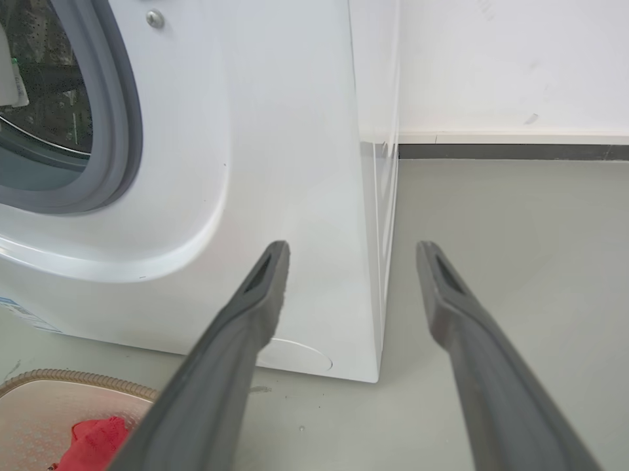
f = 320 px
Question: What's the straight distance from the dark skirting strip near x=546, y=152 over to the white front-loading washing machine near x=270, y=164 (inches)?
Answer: Around 31.2 in.

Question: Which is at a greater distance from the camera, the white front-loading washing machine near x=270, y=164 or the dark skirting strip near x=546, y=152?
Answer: The dark skirting strip.

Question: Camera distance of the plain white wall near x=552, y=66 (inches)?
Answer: Around 23.2 in.

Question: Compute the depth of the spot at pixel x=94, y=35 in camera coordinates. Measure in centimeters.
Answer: Around 18.3 cm.

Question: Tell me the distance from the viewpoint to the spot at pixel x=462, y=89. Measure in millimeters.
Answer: Around 677 mm.

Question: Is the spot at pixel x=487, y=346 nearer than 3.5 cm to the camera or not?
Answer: No.

